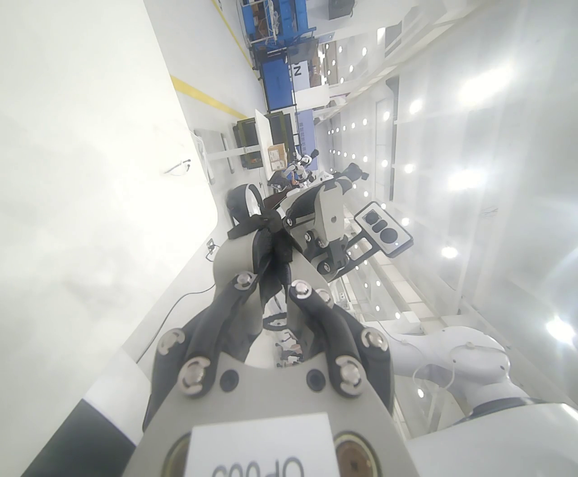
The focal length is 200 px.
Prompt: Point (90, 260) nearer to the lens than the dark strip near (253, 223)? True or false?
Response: False

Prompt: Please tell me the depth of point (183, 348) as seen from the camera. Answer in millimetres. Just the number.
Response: 74

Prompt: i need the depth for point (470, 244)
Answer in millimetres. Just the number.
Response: 3938

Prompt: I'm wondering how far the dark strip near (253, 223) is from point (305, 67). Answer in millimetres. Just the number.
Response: 6738

